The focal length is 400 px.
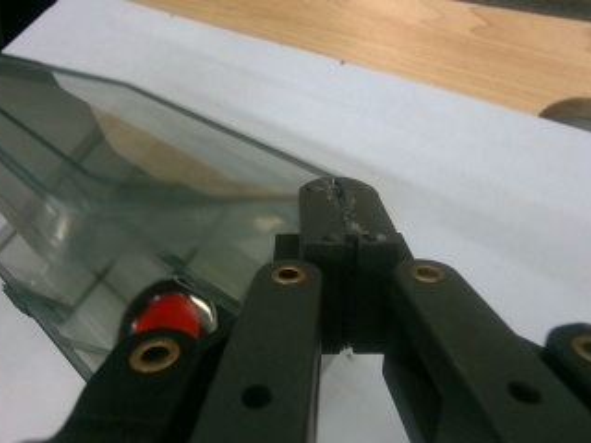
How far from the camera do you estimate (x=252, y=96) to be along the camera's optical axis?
29.7 cm

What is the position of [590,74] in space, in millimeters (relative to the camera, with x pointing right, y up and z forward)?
(182, 91, 241)

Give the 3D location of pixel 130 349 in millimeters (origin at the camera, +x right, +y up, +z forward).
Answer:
(-25, -20, 62)

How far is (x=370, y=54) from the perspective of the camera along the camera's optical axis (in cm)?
30.9

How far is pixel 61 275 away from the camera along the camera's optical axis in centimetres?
27.0

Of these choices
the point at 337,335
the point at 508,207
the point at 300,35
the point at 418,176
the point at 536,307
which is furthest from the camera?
the point at 300,35

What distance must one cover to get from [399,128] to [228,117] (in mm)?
126

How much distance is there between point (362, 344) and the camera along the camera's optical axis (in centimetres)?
8.8

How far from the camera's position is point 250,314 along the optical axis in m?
0.067

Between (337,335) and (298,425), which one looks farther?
(337,335)

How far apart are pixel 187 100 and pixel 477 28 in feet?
0.736

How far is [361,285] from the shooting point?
85mm

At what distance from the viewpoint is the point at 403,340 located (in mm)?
76

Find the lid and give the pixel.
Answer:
[98,139]

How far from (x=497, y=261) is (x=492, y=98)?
12.3 cm

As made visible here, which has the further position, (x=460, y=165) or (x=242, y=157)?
(x=242, y=157)

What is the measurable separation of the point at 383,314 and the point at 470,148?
0.551 ft

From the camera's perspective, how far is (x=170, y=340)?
0.211 feet
